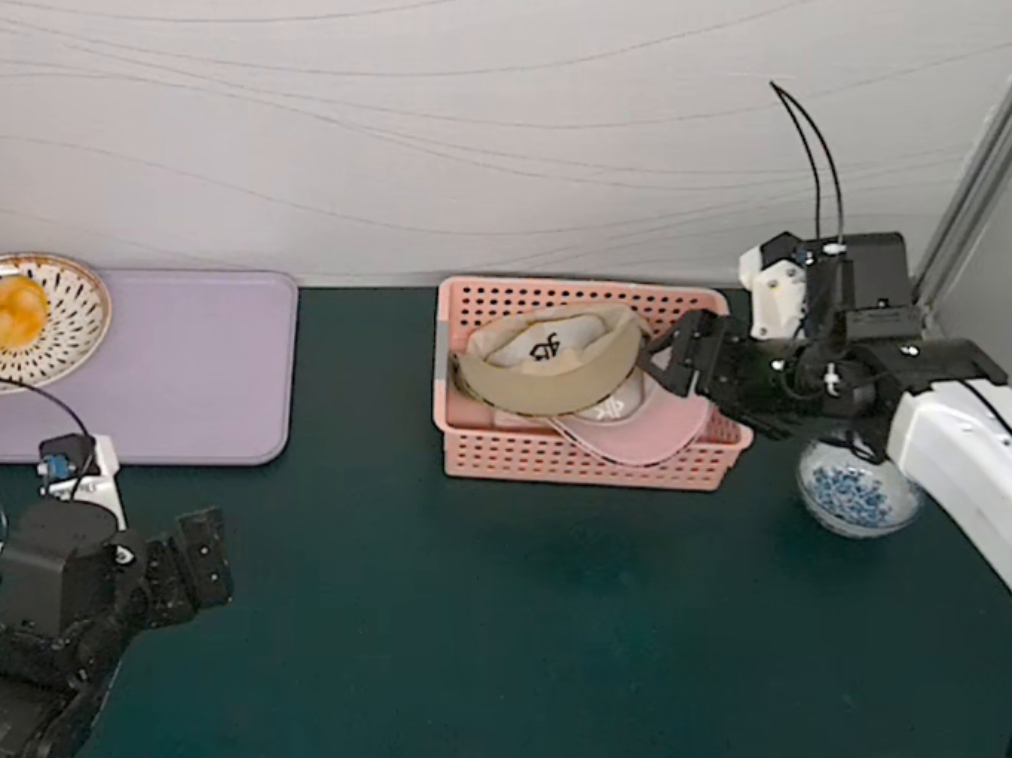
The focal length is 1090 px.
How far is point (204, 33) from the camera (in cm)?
102.4
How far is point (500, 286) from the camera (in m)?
1.149
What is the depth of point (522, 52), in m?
1.030
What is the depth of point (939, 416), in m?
0.611
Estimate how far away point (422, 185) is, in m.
1.157
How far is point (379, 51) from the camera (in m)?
1.033
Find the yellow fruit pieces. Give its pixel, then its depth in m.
(9, 312), 1.160 m
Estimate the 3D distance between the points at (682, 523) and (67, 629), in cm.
63.2
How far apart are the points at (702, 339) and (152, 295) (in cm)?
63.5
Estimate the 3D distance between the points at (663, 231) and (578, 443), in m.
0.391
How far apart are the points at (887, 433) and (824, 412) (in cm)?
5.6
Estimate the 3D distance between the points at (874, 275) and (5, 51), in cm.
78.1
